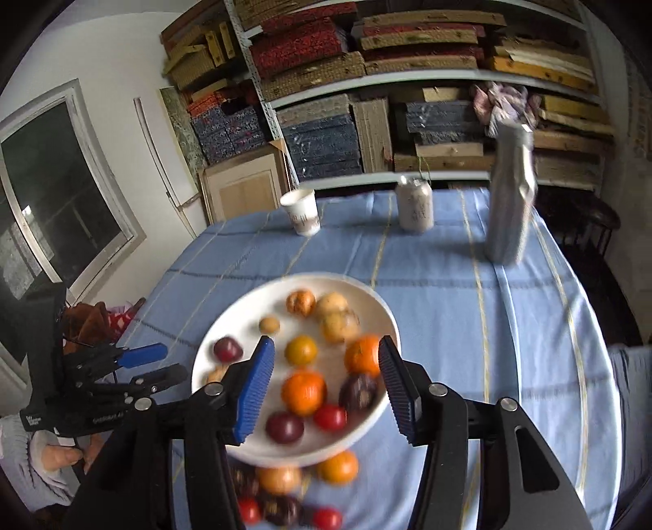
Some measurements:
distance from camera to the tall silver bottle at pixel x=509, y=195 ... 253 mm.
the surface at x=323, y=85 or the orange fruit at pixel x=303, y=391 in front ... The orange fruit at pixel x=303, y=391.
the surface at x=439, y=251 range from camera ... 378 mm.
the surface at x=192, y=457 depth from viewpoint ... 44 mm.
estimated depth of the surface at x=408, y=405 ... 66 mm.
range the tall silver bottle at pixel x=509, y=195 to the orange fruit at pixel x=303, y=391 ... 337 mm.
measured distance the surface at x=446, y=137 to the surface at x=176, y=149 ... 1557 mm.
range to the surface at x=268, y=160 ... 1232 mm.
